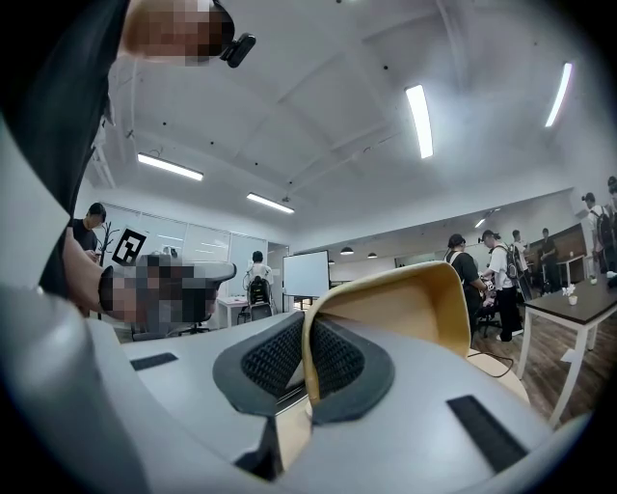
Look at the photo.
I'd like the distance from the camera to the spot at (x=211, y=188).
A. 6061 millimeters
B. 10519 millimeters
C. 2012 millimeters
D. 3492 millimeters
D
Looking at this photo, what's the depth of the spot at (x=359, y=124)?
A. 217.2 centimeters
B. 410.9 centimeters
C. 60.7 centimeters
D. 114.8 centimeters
A
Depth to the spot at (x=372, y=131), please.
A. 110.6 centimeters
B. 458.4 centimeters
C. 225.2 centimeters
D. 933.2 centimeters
C
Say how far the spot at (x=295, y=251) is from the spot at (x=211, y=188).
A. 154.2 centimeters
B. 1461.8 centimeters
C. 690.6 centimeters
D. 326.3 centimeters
D
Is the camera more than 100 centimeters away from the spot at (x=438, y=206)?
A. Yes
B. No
A
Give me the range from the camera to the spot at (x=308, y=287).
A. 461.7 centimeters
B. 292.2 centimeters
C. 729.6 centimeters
B
